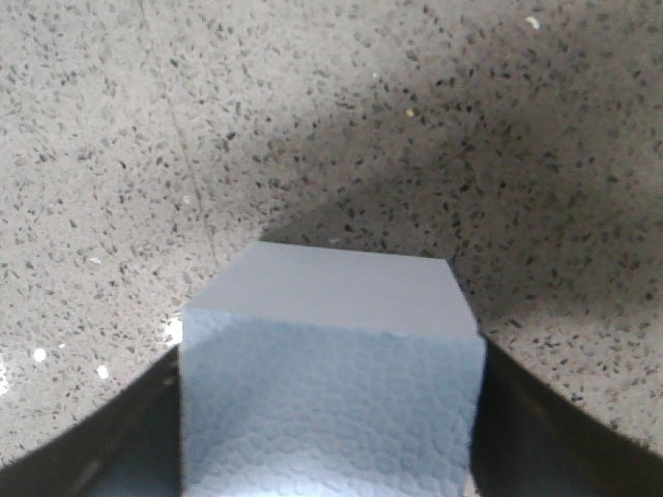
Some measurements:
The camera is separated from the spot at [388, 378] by 94 mm.
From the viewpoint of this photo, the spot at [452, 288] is 125 mm away.
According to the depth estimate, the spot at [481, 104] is 147 mm from the camera.
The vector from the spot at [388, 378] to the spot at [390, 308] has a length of 17 mm.
